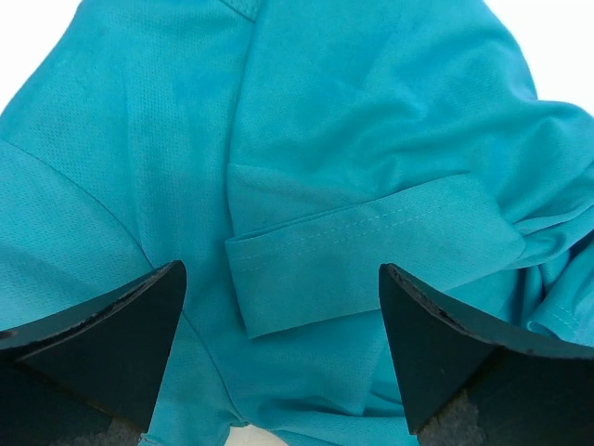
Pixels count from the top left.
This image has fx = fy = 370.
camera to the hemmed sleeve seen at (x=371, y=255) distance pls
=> 19 centimeters.
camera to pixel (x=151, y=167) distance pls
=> 17 centimeters.
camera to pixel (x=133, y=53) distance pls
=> 17 centimeters.
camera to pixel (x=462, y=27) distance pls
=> 19 centimeters.
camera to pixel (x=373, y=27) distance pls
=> 18 centimeters.
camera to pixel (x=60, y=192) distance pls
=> 16 centimeters.
